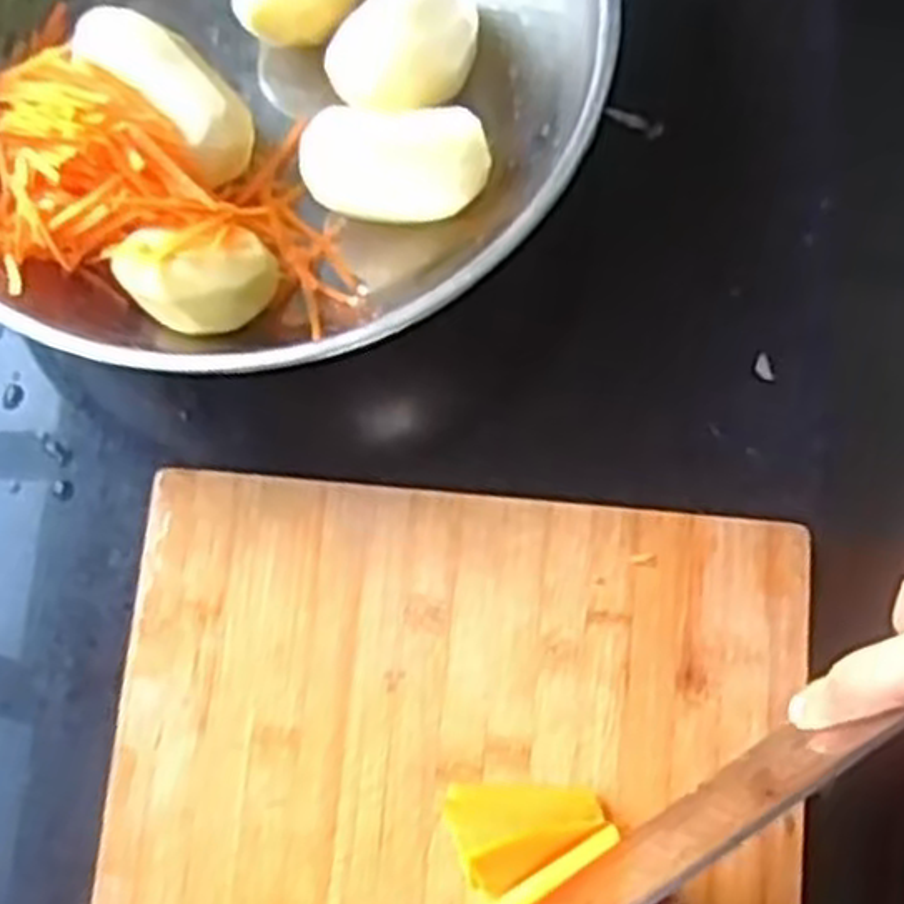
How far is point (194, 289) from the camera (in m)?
0.484
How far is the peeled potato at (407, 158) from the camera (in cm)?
51.2
